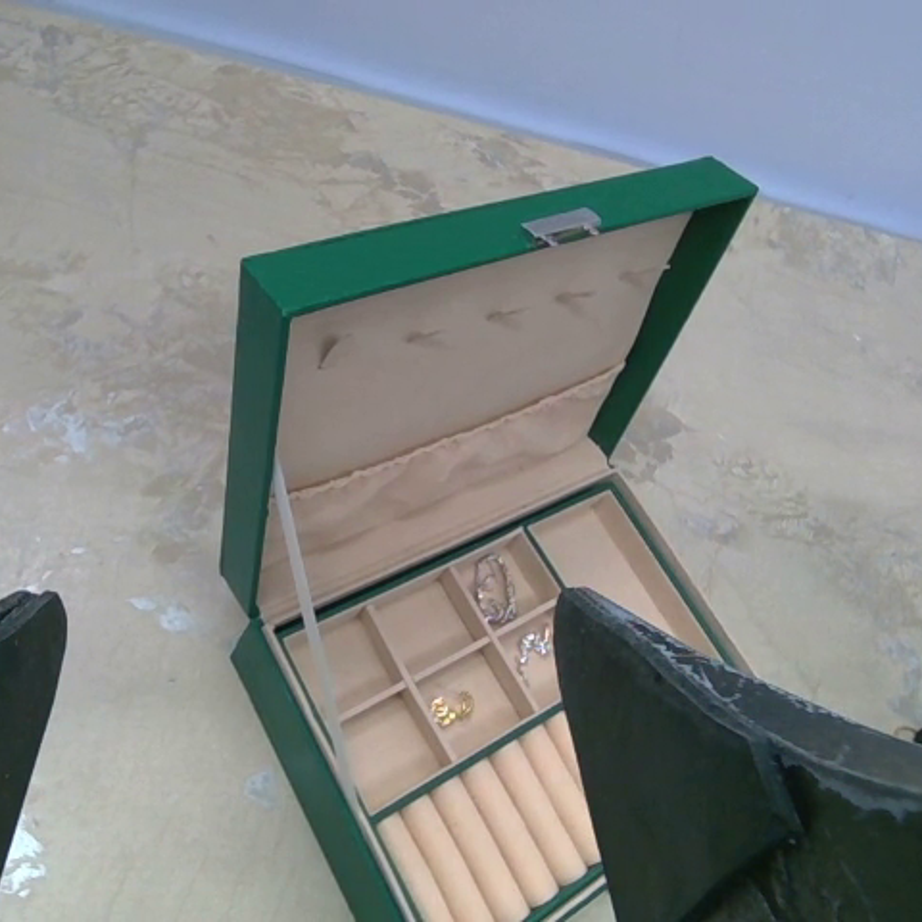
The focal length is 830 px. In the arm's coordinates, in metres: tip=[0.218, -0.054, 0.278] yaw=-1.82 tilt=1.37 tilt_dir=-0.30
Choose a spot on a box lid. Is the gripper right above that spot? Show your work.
Box lid: at (463, 346)
Where the gripper would land: (171, 816)
Offset right in the image: about 0.087 m
Offset up in the image: about 0.161 m
Image right, in the arm's axes = (cos(yaw), sin(yaw)) = (cos(-1.82), sin(-1.82)) = (-0.247, -0.969)
Image up, in the arm's axes = (-sin(yaw), cos(yaw)) = (0.969, -0.247)
Move = offset right * image right + offset up * image up = 0.087 * (-0.247, -0.969) + 0.161 * (0.969, -0.247) = (0.135, -0.124) m
Goal = tip + move = (0.218, -0.054) + (0.135, -0.124) = (0.353, -0.178) m
Distance to move = sqrt(0.135^2 + (-0.124)^2) = 0.183 m
Lined up (within 0.02 m)? 0.183 >= 0.02, so no
